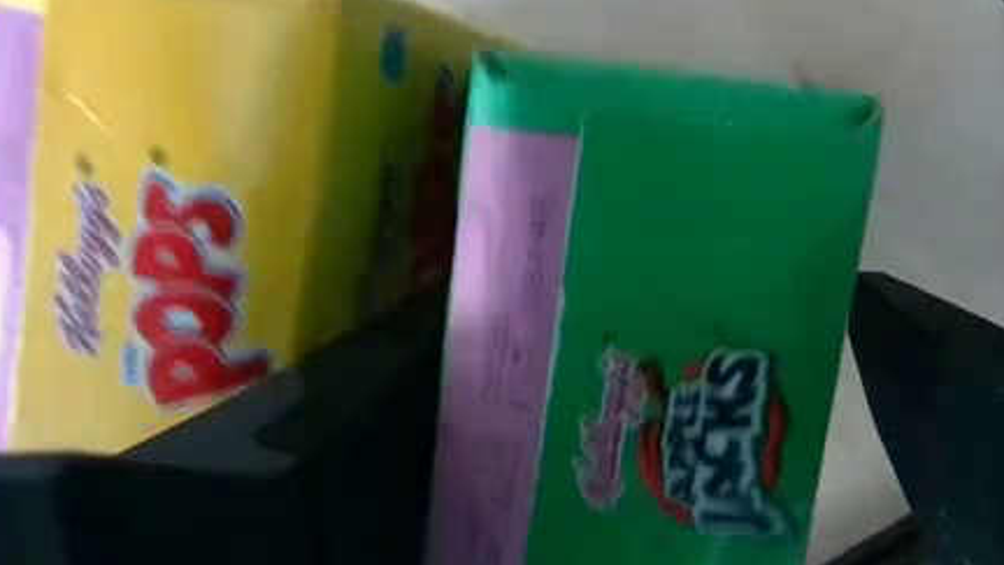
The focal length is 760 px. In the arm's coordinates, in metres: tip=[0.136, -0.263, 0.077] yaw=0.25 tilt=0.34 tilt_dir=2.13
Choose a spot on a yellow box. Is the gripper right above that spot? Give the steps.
Yellow box: pixel (217, 170)
Where the gripper would land: (676, 309)
Error right in the picture: about -0.046 m
Error up in the picture: about 0.020 m
Picture right, in the arm's axes = (cos(yaw), sin(yaw)) = (cos(0.25), sin(0.25)) = (0.969, 0.247)
Picture up, in the arm's axes = (-sin(yaw), cos(yaw)) = (-0.247, 0.969)
Move = error right * picture right + error up * picture up = -0.046 * (0.969, 0.247) + 0.020 * (-0.247, 0.969) = (-0.050, 0.008) m
Target = tip + move = (0.136, -0.263) + (-0.050, 0.008) = (0.086, -0.255) m
Length of the move = sqrt((-0.050)^2 + 0.008^2) = 0.051 m
Lined up (within 0.02 m)? 0.051 >= 0.02, so no
